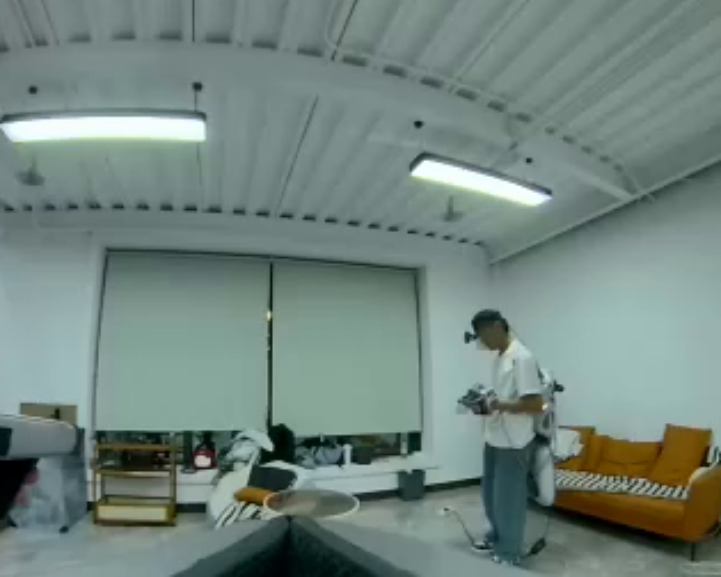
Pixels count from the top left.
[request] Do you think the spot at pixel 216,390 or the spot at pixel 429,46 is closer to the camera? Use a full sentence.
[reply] Between the spot at pixel 216,390 and the spot at pixel 429,46, the lens is nearest to the spot at pixel 429,46.
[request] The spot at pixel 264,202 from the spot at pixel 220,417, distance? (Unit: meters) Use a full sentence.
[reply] The straight-line distance between the spot at pixel 264,202 and the spot at pixel 220,417 is 2.08 meters.
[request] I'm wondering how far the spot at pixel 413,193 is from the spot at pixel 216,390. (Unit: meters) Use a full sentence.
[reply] The 3D distance between the spot at pixel 216,390 and the spot at pixel 413,193 comes to 2.57 meters.
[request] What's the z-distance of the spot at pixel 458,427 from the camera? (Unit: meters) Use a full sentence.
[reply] The distance between the lens and the spot at pixel 458,427 is 3.60 meters.
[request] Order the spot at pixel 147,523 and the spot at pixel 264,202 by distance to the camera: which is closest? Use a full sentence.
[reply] Comparing the spot at pixel 147,523 and the spot at pixel 264,202, the smaller distance from the camera belongs to the spot at pixel 147,523.
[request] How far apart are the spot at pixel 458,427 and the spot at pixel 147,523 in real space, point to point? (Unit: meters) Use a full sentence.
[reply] A straight line from the spot at pixel 458,427 to the spot at pixel 147,523 would be 3.22 meters long.
